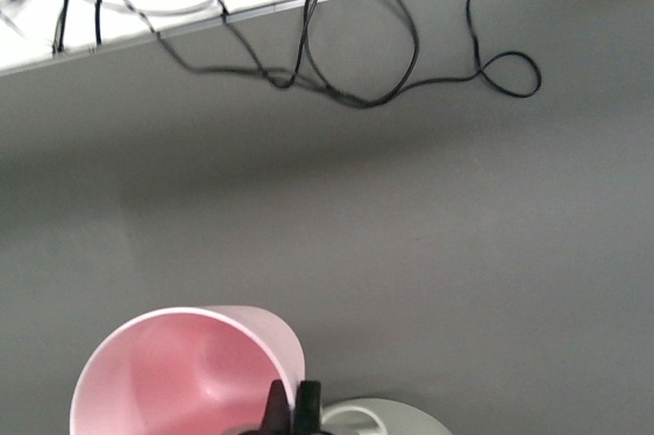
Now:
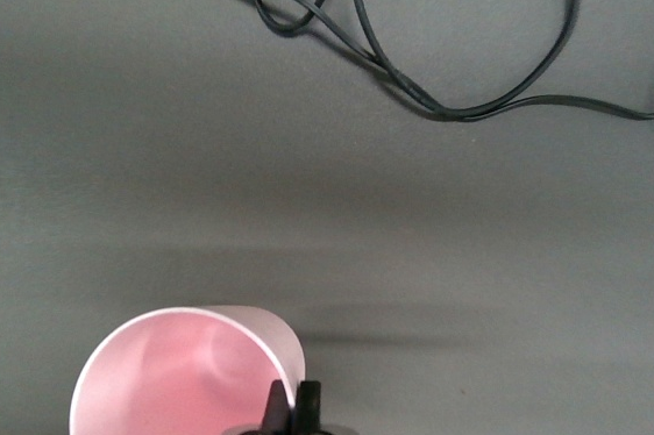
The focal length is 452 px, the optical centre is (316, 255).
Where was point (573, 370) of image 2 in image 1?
[470, 213]
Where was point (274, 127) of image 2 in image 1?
[289, 133]
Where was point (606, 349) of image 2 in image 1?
[485, 198]
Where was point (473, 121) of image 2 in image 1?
[384, 104]
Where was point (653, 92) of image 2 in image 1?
[468, 66]
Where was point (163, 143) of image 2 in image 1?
[239, 155]
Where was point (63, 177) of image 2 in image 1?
[195, 183]
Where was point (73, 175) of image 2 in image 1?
[200, 181]
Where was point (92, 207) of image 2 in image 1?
[212, 194]
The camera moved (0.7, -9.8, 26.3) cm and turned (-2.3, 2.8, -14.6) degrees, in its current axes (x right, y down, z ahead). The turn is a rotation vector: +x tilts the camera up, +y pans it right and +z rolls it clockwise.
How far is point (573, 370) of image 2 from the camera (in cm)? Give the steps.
Same point in image 1: (470, 213)
Lens distortion: small
Without the rotation = (470, 213) rotated by (2.3, -2.8, 14.6) degrees = (454, 233)
Parallax in y = 233 - 370 = -137 px
Pixels from centre = 233 - 255 = -22 px
Depth = (focal length * move down - pixels from centre * move ahead) / parallax = (452 * (-9.8) - (-22) * 26.3) / (-137) = (-4429.6 - (-578.6)) / (-137) = -3851 / (-137) = 28.1 cm
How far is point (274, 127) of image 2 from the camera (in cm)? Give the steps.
Same point in image 1: (289, 133)
Lens distortion: small
Without the rotation = (289, 133) rotated by (2.3, -2.8, 14.6) degrees = (301, 107)
Parallax in x = 301 - 274 = 27 px
Pixels from centre = 301 - 316 = -15 px
Depth = (focal length * move right - pixels from centre * move ahead) / parallax = (452 * 0.7 - (-15) * 26.3) / 27 = (316.4 - (-394.5)) / 27 = 710.9 / 27 = 26.3 cm
